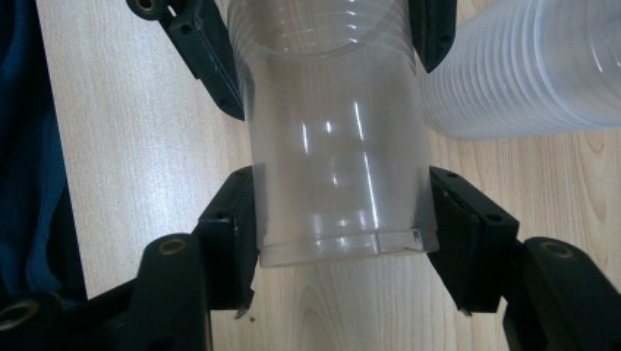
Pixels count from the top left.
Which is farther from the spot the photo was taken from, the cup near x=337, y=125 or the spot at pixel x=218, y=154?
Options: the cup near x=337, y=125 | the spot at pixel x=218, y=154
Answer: the spot at pixel x=218, y=154
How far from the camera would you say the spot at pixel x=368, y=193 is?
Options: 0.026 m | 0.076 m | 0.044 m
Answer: 0.076 m
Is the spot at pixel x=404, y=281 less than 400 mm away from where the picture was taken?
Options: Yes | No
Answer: Yes
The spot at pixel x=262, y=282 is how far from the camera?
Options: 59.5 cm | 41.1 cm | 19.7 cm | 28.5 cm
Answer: 19.7 cm
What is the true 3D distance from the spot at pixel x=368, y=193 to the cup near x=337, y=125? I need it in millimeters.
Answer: 18 mm.
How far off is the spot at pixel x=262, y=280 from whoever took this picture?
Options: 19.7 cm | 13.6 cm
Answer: 19.7 cm
